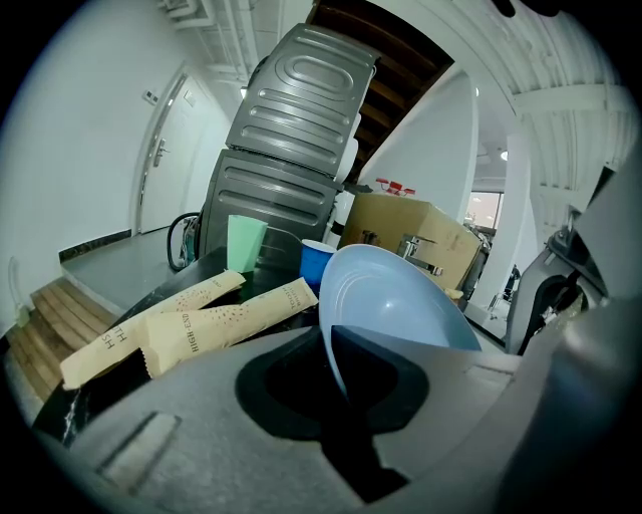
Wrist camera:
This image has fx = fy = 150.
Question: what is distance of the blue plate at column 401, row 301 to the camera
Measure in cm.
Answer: about 19.4 cm

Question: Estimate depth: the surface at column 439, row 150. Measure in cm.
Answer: about 90.2 cm

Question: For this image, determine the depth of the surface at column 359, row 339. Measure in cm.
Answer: about 8.4 cm

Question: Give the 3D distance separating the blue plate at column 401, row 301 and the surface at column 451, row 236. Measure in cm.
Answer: about 50.5 cm

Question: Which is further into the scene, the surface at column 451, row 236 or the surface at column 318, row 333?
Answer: the surface at column 451, row 236

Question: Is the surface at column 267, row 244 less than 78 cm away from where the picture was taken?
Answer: yep

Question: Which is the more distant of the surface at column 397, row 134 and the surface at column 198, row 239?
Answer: the surface at column 397, row 134

